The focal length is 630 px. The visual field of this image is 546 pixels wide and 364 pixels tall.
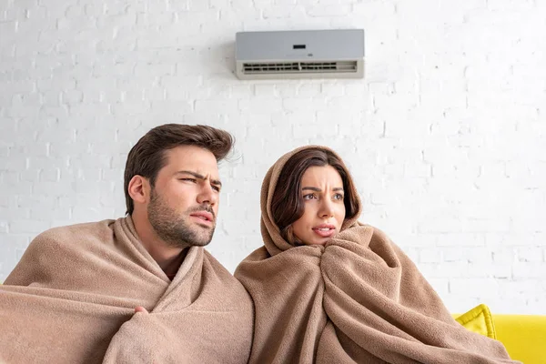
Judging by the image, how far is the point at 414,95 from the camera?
12.0 ft

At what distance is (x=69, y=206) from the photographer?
12.5ft

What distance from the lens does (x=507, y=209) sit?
3.57 m

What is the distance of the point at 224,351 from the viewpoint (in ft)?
6.04

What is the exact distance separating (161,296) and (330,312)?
50cm

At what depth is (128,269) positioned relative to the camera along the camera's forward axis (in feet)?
6.19

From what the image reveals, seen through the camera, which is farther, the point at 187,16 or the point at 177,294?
the point at 187,16

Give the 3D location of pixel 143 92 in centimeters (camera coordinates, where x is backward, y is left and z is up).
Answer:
(-381, 78, 54)

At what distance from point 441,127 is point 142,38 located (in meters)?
1.87

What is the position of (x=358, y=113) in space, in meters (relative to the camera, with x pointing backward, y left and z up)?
(-3.67, -0.50, 0.40)

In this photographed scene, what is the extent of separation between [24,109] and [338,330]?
2860 millimetres

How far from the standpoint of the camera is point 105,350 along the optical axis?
173 cm

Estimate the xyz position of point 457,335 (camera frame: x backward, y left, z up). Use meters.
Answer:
(-1.71, -0.50, -0.42)

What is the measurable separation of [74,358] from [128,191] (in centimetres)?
64

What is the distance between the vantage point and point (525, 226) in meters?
3.56

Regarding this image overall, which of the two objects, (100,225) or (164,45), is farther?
(164,45)

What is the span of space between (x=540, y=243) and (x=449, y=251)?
1.65 ft

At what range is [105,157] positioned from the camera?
3805mm

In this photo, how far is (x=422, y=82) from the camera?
367cm

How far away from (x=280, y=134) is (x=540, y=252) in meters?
1.61

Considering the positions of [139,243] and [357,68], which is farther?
[357,68]
